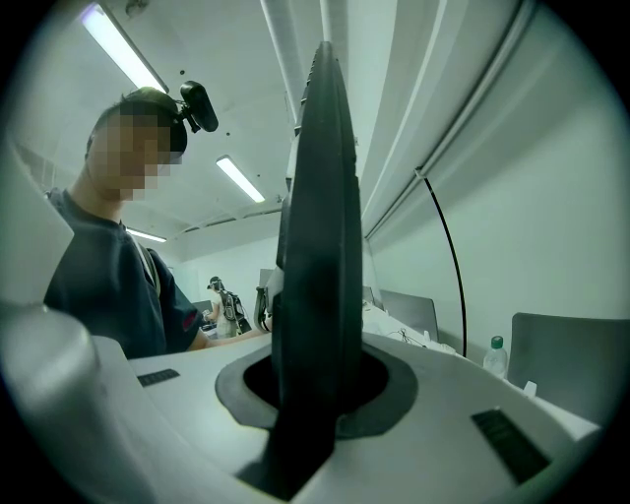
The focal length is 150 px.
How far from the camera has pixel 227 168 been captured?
1.639 meters

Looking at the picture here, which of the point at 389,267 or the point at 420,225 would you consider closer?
the point at 420,225

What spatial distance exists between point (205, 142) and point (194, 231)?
2.382 m

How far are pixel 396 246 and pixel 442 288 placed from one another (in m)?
0.667

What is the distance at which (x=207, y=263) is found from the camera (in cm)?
278.0

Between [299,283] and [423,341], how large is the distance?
2.844 feet

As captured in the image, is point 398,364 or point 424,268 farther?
point 424,268

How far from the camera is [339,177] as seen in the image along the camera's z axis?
63mm

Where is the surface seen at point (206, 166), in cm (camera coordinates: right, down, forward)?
(-172.4, -134.2, 183.0)

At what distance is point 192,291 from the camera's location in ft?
8.807

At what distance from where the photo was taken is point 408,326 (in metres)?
0.787

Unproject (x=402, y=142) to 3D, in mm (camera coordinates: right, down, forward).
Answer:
(469, -601, 635)

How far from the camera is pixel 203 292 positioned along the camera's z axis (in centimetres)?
264.9

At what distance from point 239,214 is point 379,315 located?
120.55 inches

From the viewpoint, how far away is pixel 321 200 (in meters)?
0.062

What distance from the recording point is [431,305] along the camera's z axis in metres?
0.576

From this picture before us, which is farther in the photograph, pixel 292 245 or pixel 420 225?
pixel 420 225
